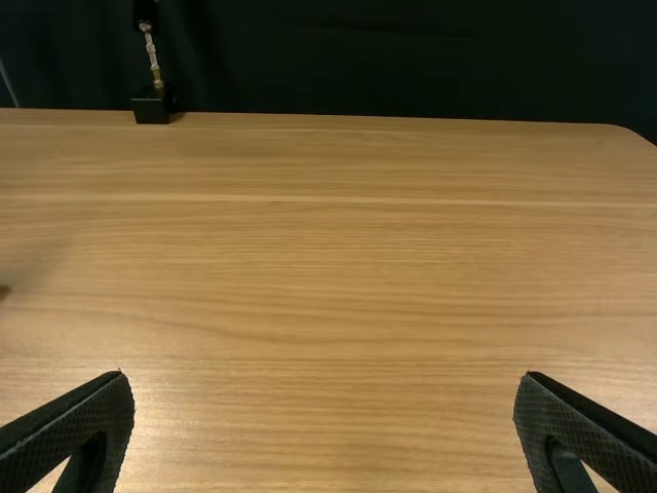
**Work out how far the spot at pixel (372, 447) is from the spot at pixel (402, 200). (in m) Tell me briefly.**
0.26 m

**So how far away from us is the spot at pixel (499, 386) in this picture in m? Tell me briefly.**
It's about 0.25 m away.

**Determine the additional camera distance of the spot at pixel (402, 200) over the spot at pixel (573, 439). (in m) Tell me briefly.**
Approximately 0.34 m.

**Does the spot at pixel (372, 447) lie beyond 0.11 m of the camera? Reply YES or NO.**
YES

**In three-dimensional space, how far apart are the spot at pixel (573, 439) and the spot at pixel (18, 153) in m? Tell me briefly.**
Roughly 0.59 m.

